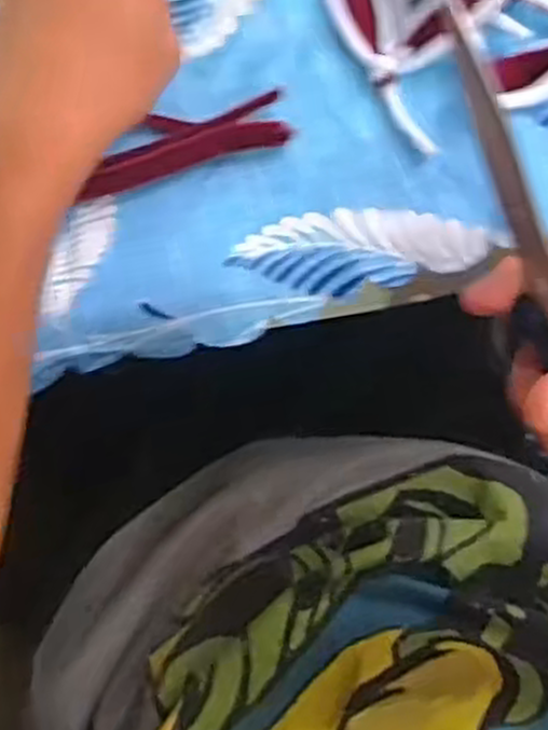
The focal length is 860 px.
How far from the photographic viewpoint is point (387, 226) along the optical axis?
39.5cm

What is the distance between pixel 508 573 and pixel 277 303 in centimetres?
21.5

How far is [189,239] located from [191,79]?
9.6 cm

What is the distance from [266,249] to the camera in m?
0.401

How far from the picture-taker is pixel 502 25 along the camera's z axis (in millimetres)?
406

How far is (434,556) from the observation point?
0.472m

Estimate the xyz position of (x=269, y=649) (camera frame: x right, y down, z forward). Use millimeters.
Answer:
(-2, 139, 467)

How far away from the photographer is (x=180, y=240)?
40.1cm

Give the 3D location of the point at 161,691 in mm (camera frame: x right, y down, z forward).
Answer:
(-58, 166, 491)

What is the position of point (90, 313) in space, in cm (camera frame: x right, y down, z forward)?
(-8.3, -2.5, 39.4)

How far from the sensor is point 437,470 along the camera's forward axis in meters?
0.531

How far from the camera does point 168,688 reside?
0.492 meters

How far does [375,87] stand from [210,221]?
4.28 inches

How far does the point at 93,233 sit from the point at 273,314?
0.095 metres

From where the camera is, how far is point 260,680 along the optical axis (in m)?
0.460

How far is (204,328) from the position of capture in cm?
40.0

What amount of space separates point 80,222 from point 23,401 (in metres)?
0.093

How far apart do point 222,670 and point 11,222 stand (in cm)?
25.3
